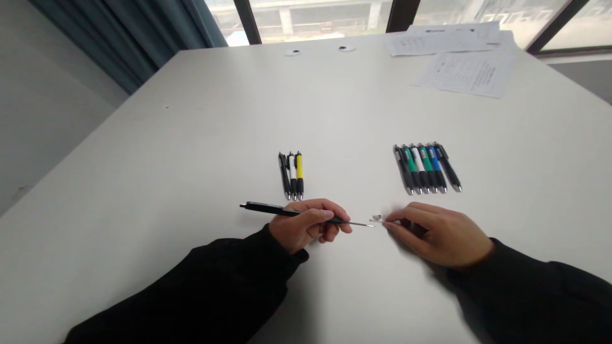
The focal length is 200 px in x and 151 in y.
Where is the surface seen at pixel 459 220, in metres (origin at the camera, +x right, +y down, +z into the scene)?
(0.179, 0.077, 0.225)

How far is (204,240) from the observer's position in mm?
303

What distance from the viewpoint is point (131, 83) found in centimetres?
113.6

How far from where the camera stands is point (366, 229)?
0.975 ft

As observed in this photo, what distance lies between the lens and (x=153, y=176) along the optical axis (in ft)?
1.292

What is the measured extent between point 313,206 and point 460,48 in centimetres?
86.1

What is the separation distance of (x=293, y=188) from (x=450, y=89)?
53.8 cm

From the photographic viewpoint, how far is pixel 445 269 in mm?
239

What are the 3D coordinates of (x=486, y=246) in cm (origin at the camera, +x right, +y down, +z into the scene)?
(20.3, 11.2, 21.4)

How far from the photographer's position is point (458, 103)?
1.609 ft

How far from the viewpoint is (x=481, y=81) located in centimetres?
52.6

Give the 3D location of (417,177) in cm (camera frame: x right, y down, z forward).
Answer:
(19.3, 1.5, 34.1)

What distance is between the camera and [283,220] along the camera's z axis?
0.764 feet

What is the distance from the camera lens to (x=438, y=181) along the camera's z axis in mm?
331
